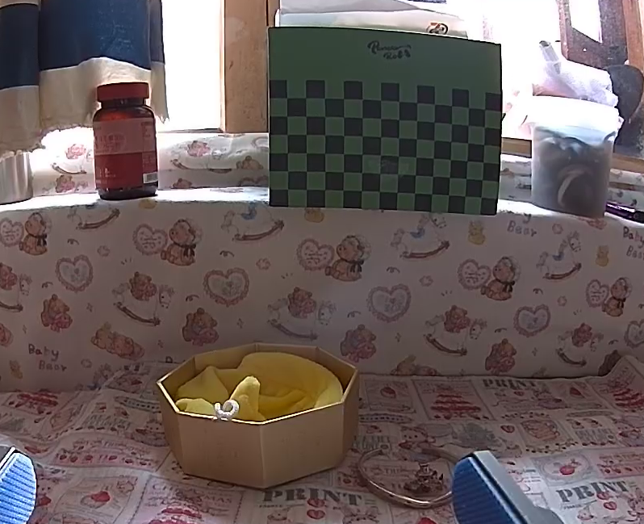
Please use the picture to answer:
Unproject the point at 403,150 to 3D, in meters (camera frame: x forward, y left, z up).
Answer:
(0.353, -0.061, 0.081)

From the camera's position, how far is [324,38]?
32.9 centimetres

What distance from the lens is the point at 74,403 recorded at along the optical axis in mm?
364

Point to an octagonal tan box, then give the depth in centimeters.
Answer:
[261,439], 24.4 centimeters

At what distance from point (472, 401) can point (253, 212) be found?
0.755 feet

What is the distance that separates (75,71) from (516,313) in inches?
16.45

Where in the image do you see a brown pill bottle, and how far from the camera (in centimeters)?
[126, 141], 38.6 centimeters

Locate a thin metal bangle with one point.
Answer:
(395,480)

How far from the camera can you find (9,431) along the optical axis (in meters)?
0.30

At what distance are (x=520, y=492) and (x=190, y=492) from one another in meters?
0.20

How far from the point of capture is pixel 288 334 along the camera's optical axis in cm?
40.9

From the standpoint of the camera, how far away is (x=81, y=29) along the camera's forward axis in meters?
0.33

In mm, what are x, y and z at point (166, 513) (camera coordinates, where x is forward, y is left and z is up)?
(217, 75, -126)

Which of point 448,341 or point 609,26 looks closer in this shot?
point 448,341

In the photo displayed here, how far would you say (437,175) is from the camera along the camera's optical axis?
35.9 centimetres

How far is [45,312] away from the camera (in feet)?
1.28

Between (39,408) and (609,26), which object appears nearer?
(39,408)

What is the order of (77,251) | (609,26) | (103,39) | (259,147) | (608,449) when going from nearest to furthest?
1. (608,449)
2. (103,39)
3. (77,251)
4. (259,147)
5. (609,26)

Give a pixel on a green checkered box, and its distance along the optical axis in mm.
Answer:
(383,124), 347 mm

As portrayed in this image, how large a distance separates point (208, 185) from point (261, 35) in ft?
0.60

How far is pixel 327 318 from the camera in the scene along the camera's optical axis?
407 millimetres
